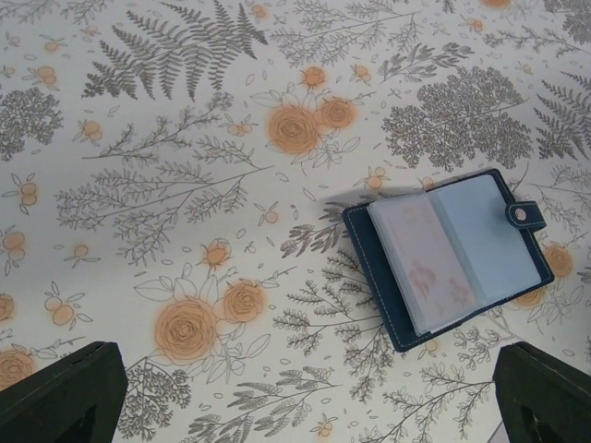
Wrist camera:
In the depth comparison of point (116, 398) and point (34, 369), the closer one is point (116, 398).
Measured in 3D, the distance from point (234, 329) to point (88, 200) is 13.6 cm.
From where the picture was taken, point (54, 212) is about 27.6 cm away.
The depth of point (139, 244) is 27.8 cm.
